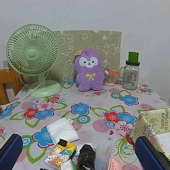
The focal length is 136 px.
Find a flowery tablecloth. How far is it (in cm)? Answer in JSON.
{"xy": [123, 101], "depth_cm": 55.6}
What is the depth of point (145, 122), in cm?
27.5
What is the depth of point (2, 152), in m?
0.077
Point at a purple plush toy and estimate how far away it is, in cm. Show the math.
Location: (89, 72)
Opposite edges: (75, 73), (103, 67)
Span in pixels = sqrt((103 - 75)**2 + (73 - 67)**2) = 29 px
Real span ~ 14.3 cm
Distance from the camera = focal length * real span / span in pixels = 136 * 14.3 / 29 = 67.1 cm
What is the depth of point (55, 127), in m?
0.384
